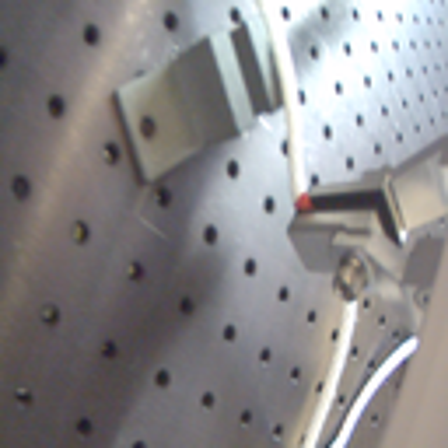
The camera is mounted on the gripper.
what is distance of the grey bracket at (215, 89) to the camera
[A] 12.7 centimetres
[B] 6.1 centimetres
[A] 12.7 centimetres
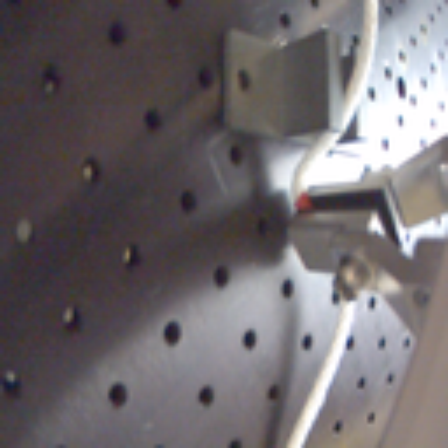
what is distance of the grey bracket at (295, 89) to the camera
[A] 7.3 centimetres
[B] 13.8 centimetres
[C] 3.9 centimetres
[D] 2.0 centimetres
[B] 13.8 centimetres
